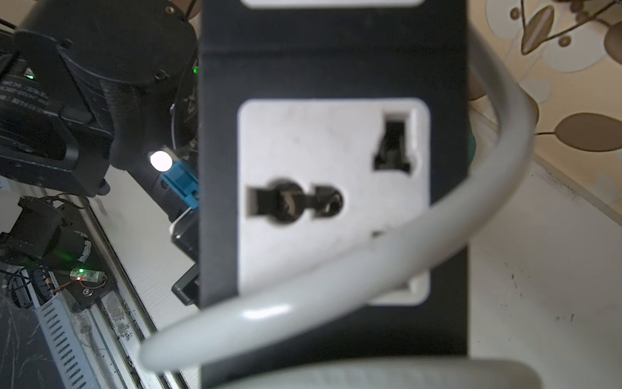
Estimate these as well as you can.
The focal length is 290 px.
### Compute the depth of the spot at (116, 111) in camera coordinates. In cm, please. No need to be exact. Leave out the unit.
16

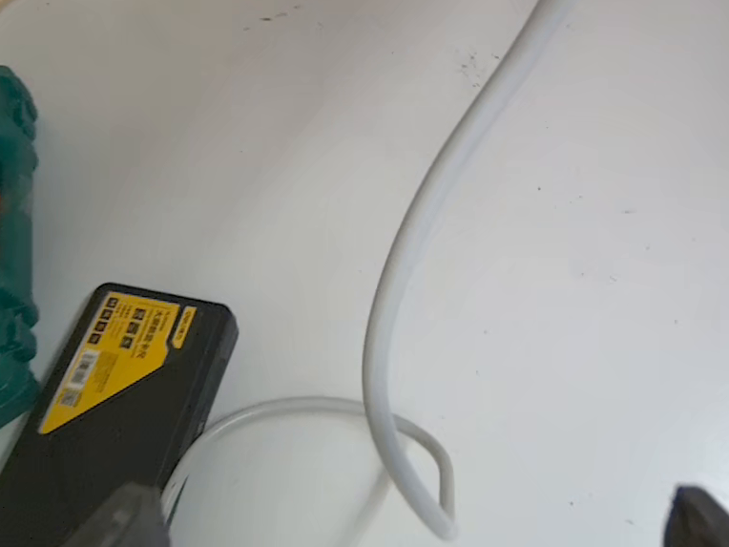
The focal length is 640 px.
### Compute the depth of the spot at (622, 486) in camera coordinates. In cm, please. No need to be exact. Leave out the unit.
37

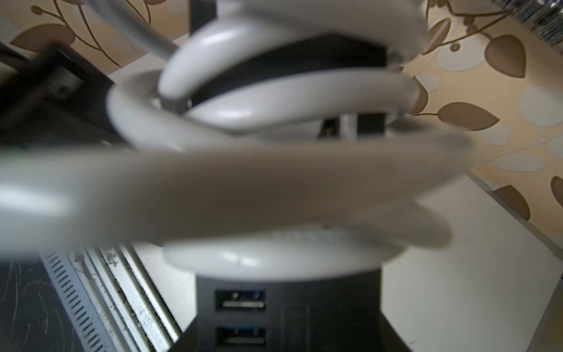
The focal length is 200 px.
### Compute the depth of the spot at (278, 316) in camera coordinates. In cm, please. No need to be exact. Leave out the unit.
6

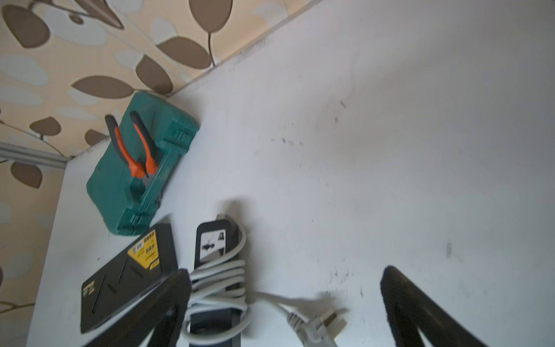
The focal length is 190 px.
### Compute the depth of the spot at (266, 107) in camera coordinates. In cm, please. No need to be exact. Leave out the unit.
33

